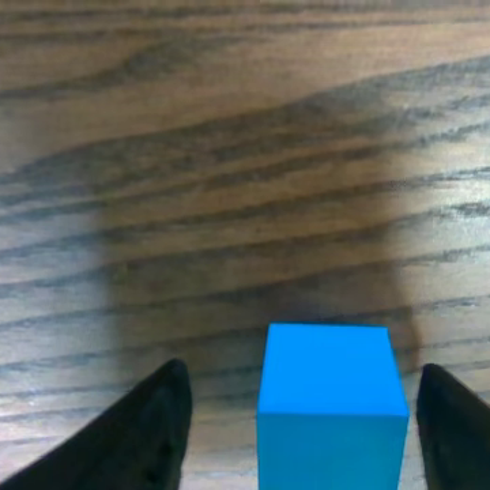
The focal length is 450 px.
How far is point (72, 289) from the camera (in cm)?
9.3
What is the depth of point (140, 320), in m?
0.096
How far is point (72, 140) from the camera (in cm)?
8.1
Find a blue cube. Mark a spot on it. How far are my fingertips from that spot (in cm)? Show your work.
Where the fingertips would meet: pixel (302, 386), depth ≈ 9.9 cm
Blue cube: pixel (331, 400), depth ≈ 7.5 cm
Ahead = object depth − fingertip depth = 7.5 − 9.9 = -2.4 cm
Right of the fingertips ≈ 0.5 cm
Down from the fingertips ≈ -0.5 cm
Distance = √(ahead² + right² + down²) = √((-2.4)² + 0.5² + (-0.5)²) = 2.5 cm
